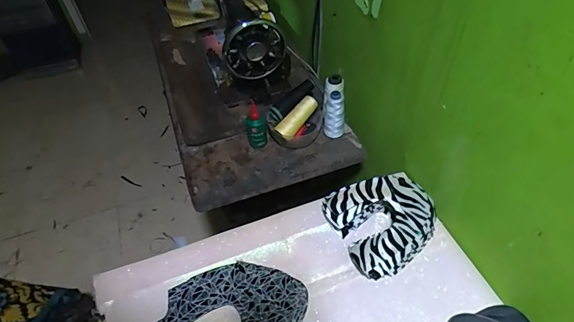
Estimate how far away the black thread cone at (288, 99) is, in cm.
85.3
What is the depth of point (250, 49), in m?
0.804
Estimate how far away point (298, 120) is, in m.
0.816
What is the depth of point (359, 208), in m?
0.641
